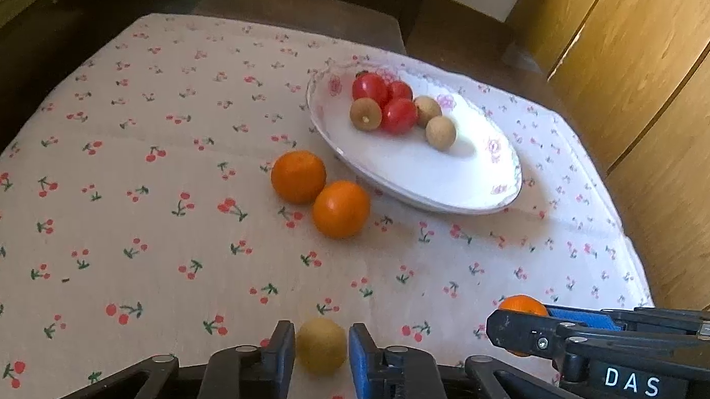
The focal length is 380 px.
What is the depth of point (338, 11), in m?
0.461
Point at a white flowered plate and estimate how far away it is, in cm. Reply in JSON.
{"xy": [474, 178], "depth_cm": 29.5}
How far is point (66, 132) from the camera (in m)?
0.218
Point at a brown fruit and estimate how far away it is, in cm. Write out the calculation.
Pixel: (366, 116)
Endpoints: (349, 114), (382, 114)
Size in the image = 382 − 349 = 33 px
Physical size ≈ 2.5 cm
Depth = focal length × physical size / size in the image = 380 × 2.5 / 33 = 28.8 cm
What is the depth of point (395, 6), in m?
0.874
